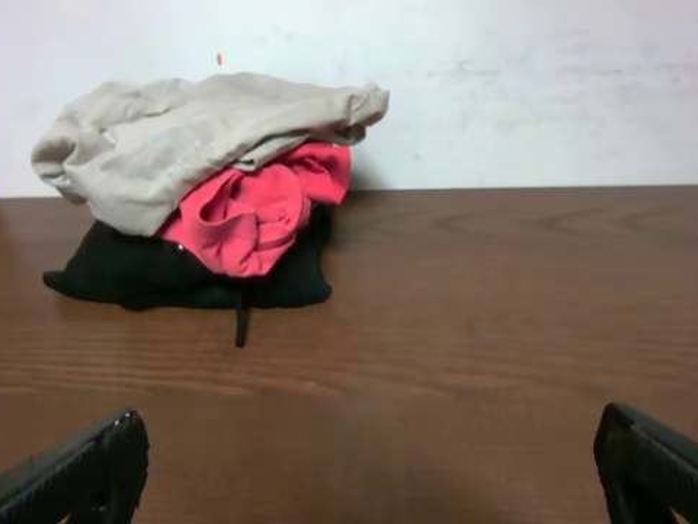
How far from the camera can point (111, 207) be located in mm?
350

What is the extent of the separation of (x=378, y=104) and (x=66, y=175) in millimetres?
262

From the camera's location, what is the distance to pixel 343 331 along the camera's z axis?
1.254ft

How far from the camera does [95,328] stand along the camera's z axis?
0.404 meters

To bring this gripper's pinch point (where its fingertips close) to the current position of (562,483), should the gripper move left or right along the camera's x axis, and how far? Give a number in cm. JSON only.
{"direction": "right", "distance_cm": 11.7}

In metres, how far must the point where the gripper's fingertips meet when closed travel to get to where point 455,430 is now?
0.221

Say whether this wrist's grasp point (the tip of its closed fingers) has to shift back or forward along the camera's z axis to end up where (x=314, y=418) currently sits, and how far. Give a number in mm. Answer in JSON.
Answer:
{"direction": "forward", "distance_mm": 213}

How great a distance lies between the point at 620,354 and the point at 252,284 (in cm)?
29.1

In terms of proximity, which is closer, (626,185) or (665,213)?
(665,213)

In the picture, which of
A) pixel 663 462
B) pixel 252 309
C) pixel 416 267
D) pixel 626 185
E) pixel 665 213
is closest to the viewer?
pixel 663 462

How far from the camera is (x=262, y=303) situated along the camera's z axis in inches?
16.20

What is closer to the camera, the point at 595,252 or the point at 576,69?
the point at 595,252

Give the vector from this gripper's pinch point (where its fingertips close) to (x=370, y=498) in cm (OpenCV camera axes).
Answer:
(1.0, 9.6, 16.3)

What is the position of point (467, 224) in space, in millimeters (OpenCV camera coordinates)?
(133, -42, 527)

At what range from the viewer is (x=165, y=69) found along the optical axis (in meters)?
0.565

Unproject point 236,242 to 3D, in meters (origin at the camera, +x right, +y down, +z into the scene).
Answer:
(-0.083, -0.014, 0.350)

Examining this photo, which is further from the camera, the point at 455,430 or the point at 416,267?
the point at 416,267

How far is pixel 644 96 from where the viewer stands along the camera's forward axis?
1.759 ft

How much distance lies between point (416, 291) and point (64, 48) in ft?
1.657

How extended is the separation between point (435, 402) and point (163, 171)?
25.1cm

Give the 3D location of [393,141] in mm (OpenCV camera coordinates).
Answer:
(55, -149, 587)

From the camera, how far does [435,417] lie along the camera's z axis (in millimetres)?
303

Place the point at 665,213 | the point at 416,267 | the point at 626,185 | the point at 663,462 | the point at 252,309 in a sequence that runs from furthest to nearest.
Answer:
the point at 626,185, the point at 665,213, the point at 416,267, the point at 252,309, the point at 663,462

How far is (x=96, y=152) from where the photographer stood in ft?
1.169

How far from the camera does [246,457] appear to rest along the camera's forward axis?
286mm

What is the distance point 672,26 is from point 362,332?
477 millimetres

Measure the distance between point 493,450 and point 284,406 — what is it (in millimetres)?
137
